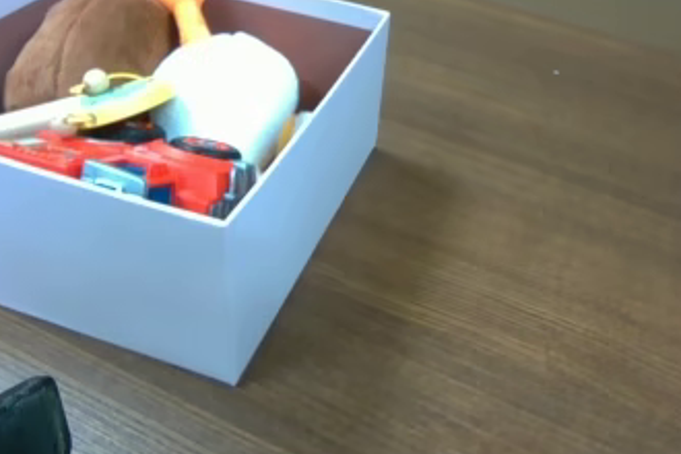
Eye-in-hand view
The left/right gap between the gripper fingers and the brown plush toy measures 14.8 centimeters to the left.
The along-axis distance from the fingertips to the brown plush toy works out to 25.4 centimeters.
